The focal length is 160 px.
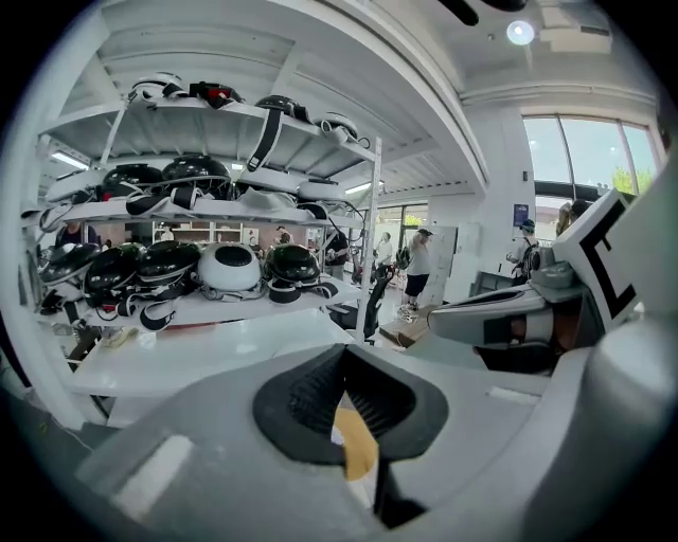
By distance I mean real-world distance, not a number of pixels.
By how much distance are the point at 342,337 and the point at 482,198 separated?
3741mm

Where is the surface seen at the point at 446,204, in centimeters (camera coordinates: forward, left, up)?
(310.6, -235.0, 144.5)

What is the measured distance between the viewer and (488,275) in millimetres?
2475

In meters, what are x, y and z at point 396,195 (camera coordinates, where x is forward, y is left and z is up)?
(4.042, -1.488, 2.016)

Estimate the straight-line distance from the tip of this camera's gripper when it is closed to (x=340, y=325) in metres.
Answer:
1.549

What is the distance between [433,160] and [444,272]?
2153 mm

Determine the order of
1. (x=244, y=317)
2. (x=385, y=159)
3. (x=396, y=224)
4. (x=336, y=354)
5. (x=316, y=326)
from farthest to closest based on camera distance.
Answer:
(x=396, y=224) > (x=385, y=159) > (x=316, y=326) > (x=244, y=317) > (x=336, y=354)

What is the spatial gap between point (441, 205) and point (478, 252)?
1375 mm

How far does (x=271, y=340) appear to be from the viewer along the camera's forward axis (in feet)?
3.099

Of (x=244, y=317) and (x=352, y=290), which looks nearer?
(x=244, y=317)

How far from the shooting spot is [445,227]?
2.944m

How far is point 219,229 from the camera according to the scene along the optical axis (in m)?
4.288

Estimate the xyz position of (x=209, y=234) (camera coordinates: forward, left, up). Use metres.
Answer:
(4.143, 4.204, 1.080)

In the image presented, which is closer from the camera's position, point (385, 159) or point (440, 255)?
point (385, 159)

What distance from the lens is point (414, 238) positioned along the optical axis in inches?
106.21

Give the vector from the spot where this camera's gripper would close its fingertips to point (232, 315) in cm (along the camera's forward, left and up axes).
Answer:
(45.4, 45.5, -14.0)

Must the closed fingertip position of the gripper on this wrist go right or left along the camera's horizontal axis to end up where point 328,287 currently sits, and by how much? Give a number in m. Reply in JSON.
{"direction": "left", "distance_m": 0.076}

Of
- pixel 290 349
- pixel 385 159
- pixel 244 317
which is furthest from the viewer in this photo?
pixel 385 159

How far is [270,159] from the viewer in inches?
35.32

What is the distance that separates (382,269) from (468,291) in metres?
2.310

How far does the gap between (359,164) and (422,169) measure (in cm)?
253.1

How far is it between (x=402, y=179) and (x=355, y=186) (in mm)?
1111

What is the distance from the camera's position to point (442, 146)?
1451mm

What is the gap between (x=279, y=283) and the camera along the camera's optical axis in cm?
80.6

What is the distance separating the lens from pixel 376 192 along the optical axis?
0.876m

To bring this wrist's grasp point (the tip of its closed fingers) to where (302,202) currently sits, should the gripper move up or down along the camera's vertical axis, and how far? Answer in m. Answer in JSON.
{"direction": "up", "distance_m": 0.383}

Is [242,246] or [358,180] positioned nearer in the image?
[242,246]
